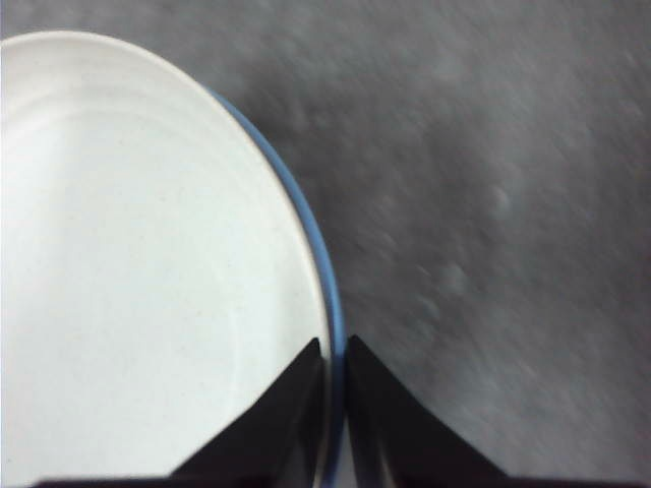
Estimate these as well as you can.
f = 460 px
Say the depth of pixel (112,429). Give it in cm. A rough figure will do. 16 cm.
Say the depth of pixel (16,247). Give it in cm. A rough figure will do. 17 cm.
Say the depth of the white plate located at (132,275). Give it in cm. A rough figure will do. 16 cm.
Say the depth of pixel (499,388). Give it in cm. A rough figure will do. 21 cm.
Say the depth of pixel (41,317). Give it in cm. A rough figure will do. 17 cm.
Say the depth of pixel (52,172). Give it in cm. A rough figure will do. 17 cm.
